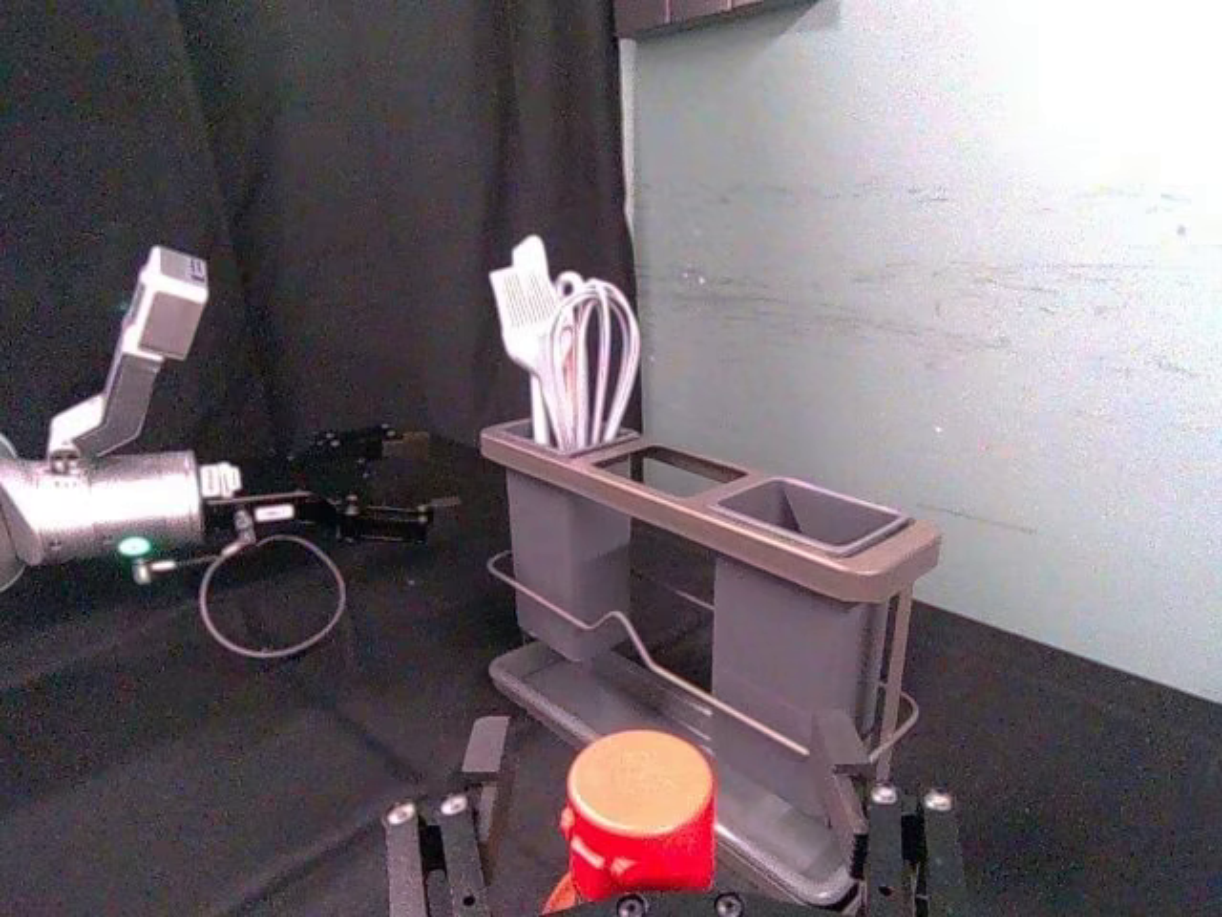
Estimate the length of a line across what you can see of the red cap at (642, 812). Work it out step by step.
True size ≈ 2.8 cm
Edges: (563, 819), (713, 806)
Size in the image = sqrt((713 - 563)^2 + (819 - 806)^2) = 151 px
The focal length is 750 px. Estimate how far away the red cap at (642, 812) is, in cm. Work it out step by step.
Distance from the camera = focal length * true size / size in the image = 750 * 2.8 / 151 = 13.9 cm
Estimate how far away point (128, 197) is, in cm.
71.6
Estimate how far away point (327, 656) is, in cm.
48.7
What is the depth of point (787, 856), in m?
0.326
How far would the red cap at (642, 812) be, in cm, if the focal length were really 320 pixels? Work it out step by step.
Distance from the camera = focal length * true size / size in the image = 320 * 2.8 / 151 = 5.9 cm
